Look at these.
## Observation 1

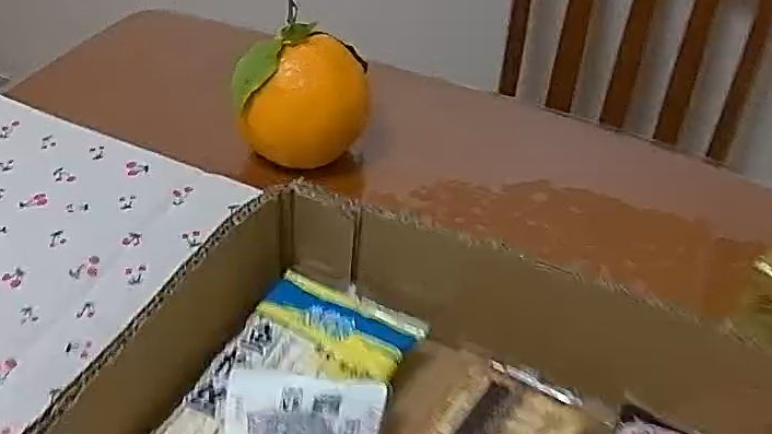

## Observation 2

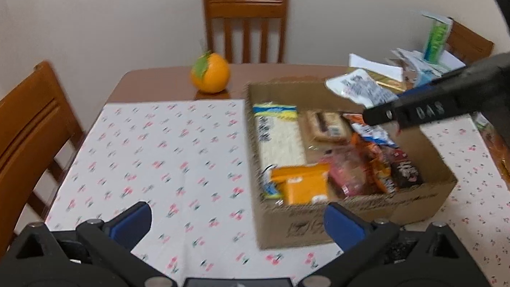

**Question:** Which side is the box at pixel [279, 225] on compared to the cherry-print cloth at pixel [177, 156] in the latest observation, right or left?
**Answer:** Right

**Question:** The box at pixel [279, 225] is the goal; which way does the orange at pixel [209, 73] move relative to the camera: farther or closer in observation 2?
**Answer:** Closer

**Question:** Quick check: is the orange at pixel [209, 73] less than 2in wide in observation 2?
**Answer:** No

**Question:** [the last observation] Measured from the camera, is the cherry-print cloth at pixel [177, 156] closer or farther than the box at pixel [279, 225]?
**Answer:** Farther

